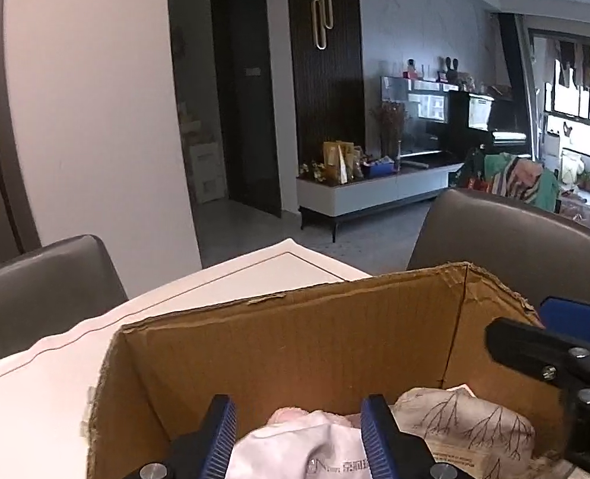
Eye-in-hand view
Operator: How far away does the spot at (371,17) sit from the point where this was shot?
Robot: about 253.6 centimetres
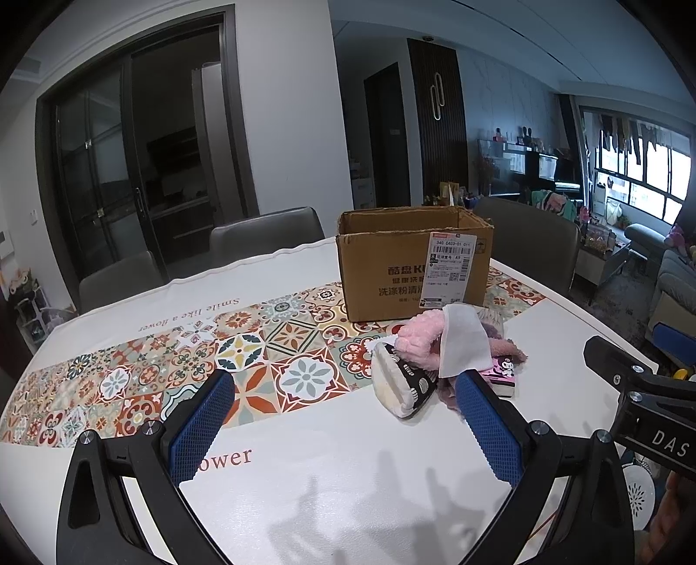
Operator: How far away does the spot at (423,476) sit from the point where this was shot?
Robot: about 20.5 centimetres
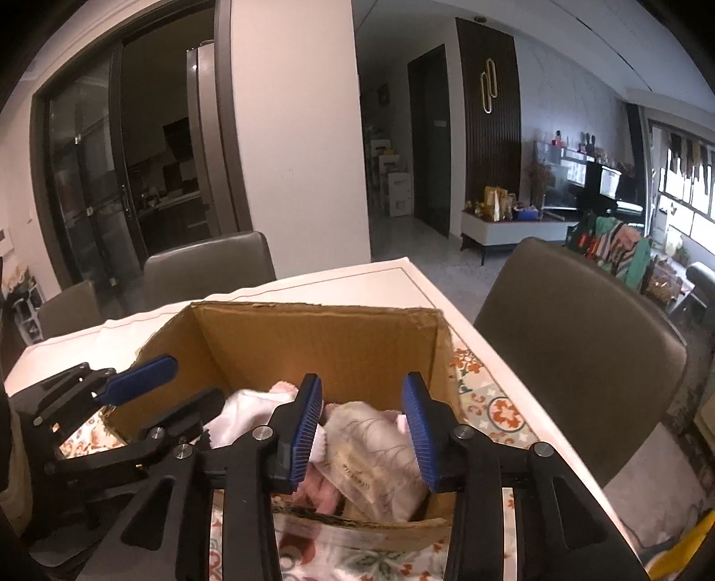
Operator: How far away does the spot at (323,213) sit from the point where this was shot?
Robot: about 130.0 centimetres
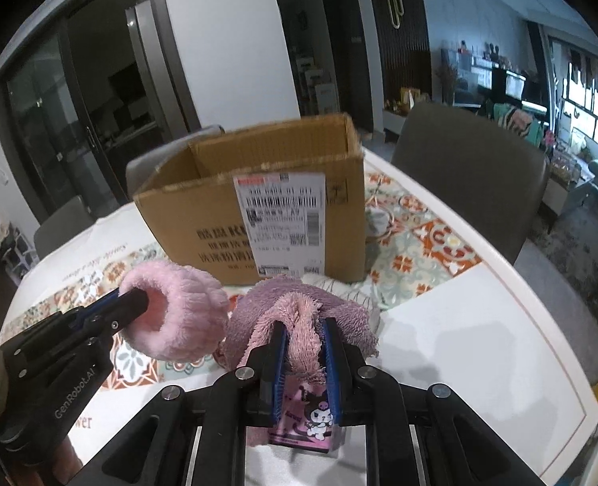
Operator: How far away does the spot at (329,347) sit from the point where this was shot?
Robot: about 8.7 centimetres
